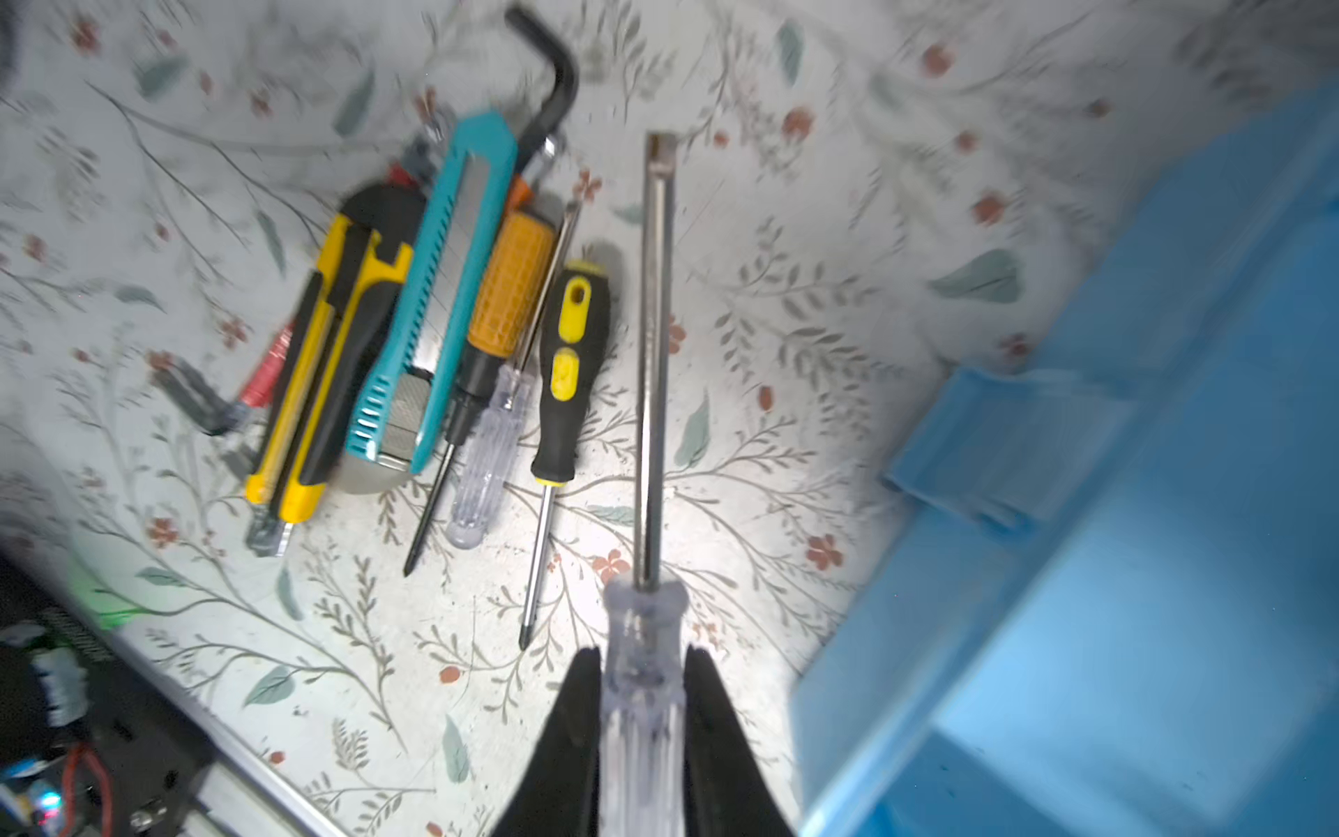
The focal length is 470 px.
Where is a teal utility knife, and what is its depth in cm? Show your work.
Pixel: (402, 399)
Endpoints: (384, 466), (484, 113)
Size in the image = √((484 − 384)² + (466 − 113)²) = 367 px
True size ≈ 14.1 cm
Distance from the camera = focal length × true size / size in the image = 470 × 14.1 / 367 = 18.1 cm
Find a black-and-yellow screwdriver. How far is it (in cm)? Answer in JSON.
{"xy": [574, 338], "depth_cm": 18.0}
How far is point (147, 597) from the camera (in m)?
0.243
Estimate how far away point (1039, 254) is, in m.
0.174
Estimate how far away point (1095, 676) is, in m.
0.172
